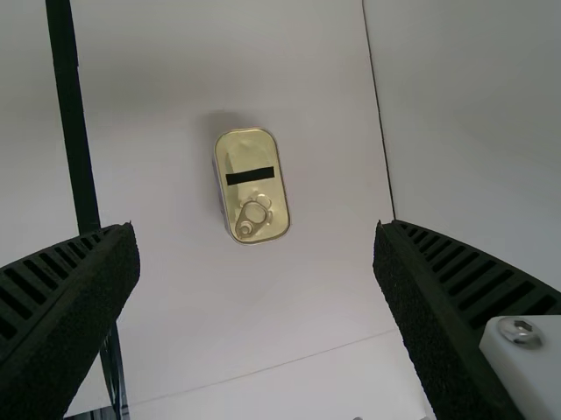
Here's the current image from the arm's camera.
[INFO] camera depth of the spot at pixel column 408, row 220: 0.380 m.
[INFO] depth at the spot at pixel column 125, row 47: 0.321 m.
[INFO] depth of the spot at pixel column 362, row 357: 0.376 m.
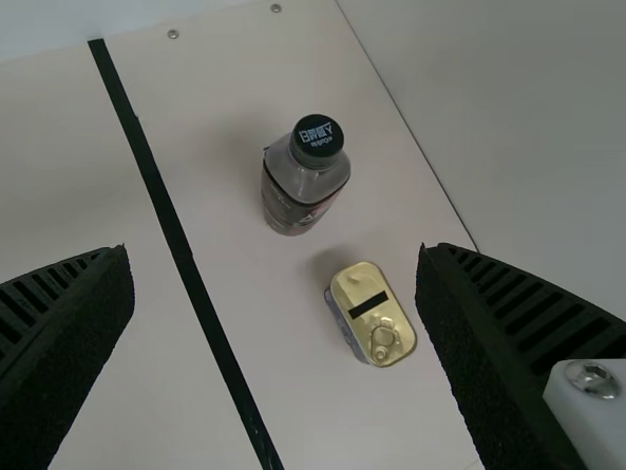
[INFO] camera depth of the spot at pixel column 589, row 14: 0.297 m.
[INFO] depth at the spot at pixel column 357, row 221: 0.476 m.
[INFO] depth of the spot at pixel column 91, row 112: 0.455 m.
